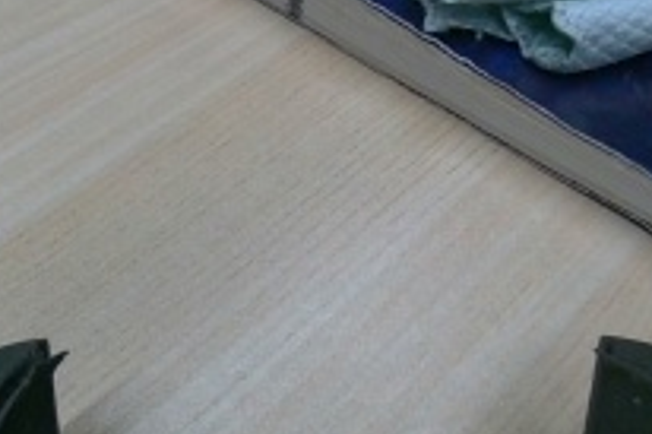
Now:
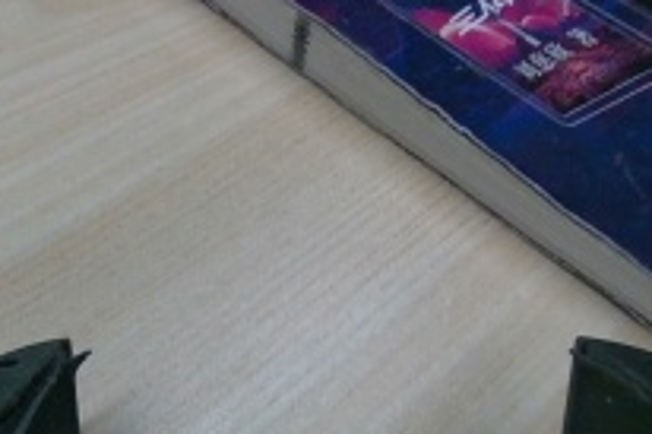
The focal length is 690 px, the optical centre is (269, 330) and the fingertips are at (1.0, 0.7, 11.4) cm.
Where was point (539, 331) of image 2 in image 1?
[555, 253]
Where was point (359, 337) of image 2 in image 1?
[371, 270]
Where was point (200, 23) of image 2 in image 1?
out of view
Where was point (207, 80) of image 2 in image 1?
[206, 37]
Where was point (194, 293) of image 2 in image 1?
[205, 240]
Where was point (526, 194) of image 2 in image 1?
[534, 119]
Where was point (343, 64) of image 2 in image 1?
[339, 8]
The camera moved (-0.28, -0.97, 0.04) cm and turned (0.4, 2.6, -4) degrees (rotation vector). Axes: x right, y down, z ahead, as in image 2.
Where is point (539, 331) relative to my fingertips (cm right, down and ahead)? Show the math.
Same point in image 1: (555, 253)
Lens distortion: small
With the camera's turn undone = (555, 253) rotated by (-0.4, -2.6, 4) degrees = (523, 278)
Disparity in y = 278 - 331 = -53 px
Pixels from centre = 278 - 330 = -52 px
Depth = (focal length · move down - pixels from centre · move ahead) / disparity = (690 · (-0.97) - (-52) · 0.04) / (-53) = (-669.3 - (-2.08)) / (-53) = -667.22 / (-53) = 12.6 cm
Right of the camera = (x - centre x) · depth / focal length = (539 - 269) · 12.6 / 690 = 4.9 cm
Down from the camera = (y - centre y) · depth / focal length = (331 - 330) · 12.6 / 690 = 0.0 cm
From the fingertips = (right, down, depth) - fingertips = (4.9, 0.0, 12.6) - (1.0, 0.7, 11.4) = (3.9, -0.7, 1.2) cm
Between the fingers? maybe
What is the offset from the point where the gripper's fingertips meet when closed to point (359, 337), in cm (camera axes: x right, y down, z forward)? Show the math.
Same point in image 1: (371, 270)
Lens distortion: small
With the camera's turn undone = (371, 270) rotated by (-0.4, -2.6, 4) degrees = (343, 281)
Disparity in y = 281 - 337 = -56 px
Pixels from centre = 281 - 330 = -49 px
Depth = (focal length · move down - pixels from centre · move ahead) / disparity = (690 · (-0.97) - (-49) · 0.04) / (-56) = (-669.3 - (-1.96)) / (-56) = -667.34 / (-56) = 11.9 cm
Right of the camera = (x - centre x) · depth / focal length = (359 - 269) · 11.9 / 690 = 1.6 cm
Down from the camera = (y - centre y) · depth / focal length = (337 - 330) · 11.9 / 690 = 0.1 cm
From the fingertips = (right, down, depth) - fingertips = (1.6, 0.1, 11.9) - (1.0, 0.7, 11.4) = (0.6, -0.6, 0.5) cm
Between the fingers? maybe
